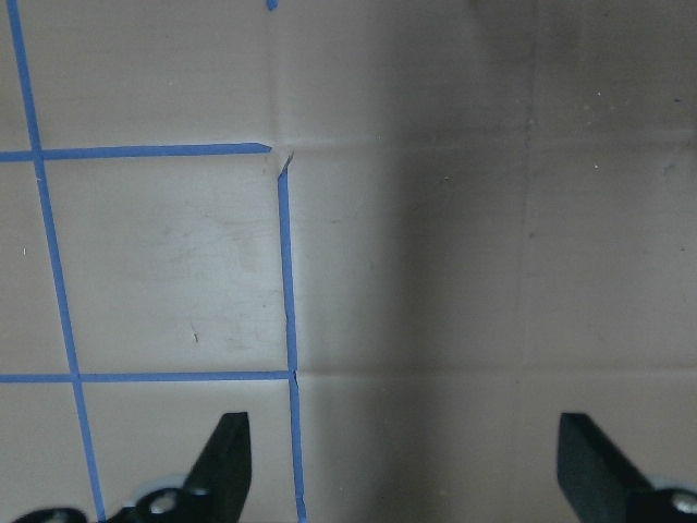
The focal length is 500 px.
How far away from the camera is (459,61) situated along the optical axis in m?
0.468

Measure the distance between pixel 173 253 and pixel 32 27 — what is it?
9.67 inches

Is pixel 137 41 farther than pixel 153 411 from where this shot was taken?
No

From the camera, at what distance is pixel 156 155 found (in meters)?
0.496

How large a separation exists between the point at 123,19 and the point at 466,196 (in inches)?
14.31

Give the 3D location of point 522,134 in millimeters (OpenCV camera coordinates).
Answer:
(163, -123, 481)

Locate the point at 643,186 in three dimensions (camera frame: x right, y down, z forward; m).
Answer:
(0.283, -0.074, 0.490)

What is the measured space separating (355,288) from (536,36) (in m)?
0.292

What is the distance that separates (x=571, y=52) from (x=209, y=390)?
497mm

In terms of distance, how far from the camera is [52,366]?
21.76 inches

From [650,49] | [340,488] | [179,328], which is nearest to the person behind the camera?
[650,49]

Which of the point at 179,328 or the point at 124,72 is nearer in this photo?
the point at 124,72

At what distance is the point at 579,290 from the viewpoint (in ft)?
1.694

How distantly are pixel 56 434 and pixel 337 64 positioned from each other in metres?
0.507

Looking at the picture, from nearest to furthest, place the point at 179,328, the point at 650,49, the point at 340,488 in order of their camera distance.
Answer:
the point at 650,49
the point at 179,328
the point at 340,488

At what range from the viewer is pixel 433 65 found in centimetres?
46.9

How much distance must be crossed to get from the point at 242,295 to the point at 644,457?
18.78 inches

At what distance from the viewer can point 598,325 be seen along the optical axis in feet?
1.722

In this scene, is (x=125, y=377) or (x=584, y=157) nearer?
(x=584, y=157)

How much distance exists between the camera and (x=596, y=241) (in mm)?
504

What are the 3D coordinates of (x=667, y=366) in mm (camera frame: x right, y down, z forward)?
(334, 109, 534)

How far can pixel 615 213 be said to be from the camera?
1.629 ft

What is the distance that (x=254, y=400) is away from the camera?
1.824 ft
